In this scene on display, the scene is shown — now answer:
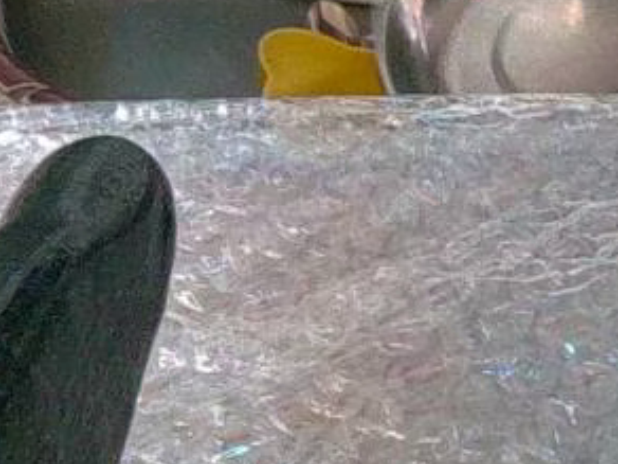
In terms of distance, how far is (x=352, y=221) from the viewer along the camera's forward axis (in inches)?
6.31

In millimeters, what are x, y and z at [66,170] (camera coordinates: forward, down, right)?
(91, -7, -25)

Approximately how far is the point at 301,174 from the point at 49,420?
0.099 meters

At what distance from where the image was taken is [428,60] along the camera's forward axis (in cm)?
33.6

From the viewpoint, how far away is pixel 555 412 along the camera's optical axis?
0.464ft

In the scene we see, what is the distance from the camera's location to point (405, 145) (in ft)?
0.579

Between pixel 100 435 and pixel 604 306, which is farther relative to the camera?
pixel 604 306

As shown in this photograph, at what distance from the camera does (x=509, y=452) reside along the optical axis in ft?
0.443

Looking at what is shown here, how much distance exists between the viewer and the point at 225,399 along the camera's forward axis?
13.2 centimetres

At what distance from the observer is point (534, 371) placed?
14.6 centimetres

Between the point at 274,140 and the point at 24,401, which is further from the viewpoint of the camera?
the point at 274,140

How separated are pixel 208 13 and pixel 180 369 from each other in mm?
364

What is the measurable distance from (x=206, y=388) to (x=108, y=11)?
0.354m

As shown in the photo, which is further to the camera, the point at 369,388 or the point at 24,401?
the point at 369,388

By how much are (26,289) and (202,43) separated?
0.393m

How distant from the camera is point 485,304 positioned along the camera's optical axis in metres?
0.154

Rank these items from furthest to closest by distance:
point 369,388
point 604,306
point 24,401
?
point 604,306 → point 369,388 → point 24,401

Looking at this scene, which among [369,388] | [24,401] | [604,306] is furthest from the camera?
[604,306]

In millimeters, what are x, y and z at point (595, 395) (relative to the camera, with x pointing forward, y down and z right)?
(145, 28, 49)

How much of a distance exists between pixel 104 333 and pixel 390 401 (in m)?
0.066

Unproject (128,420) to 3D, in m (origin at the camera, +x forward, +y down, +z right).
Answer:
(0.092, 0.019, -0.019)

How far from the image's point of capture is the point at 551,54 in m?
0.328

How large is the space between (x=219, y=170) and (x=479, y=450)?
0.069 m
